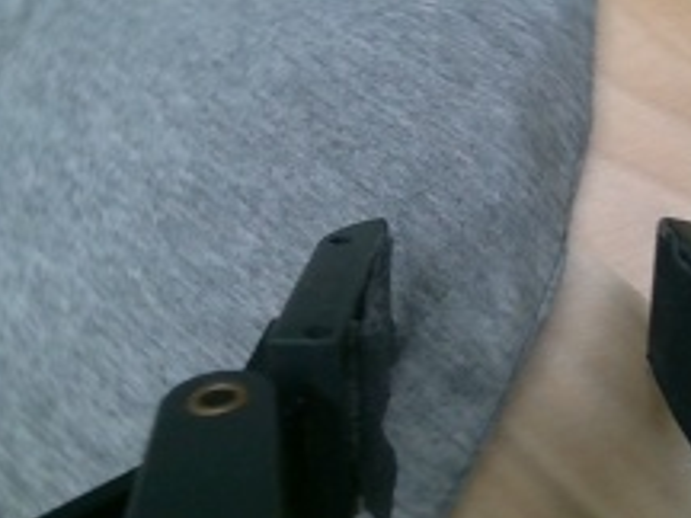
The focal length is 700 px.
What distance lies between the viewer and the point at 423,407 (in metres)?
0.105

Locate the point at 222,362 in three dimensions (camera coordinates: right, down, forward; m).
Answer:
(-0.016, 0.014, 0.100)

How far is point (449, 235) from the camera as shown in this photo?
0.104 meters

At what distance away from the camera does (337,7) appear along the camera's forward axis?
13.3 cm

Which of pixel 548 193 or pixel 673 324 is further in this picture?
pixel 548 193

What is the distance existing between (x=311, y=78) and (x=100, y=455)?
7.1 centimetres

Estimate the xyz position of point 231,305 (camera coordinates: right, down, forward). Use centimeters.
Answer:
(-1.5, 0.6, 10.2)

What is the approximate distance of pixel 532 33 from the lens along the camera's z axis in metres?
0.123

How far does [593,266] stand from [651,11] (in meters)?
0.055

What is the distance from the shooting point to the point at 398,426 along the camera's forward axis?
10.0 cm

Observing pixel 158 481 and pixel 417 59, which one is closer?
pixel 158 481

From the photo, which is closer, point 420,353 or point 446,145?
point 420,353

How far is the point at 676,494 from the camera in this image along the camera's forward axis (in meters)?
0.096

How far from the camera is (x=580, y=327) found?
10.7 cm

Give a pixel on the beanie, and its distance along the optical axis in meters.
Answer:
(135, 84), 0.137 meters

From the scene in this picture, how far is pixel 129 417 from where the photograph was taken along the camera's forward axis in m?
0.100

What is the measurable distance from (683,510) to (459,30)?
0.292 ft

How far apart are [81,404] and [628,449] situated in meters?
0.077
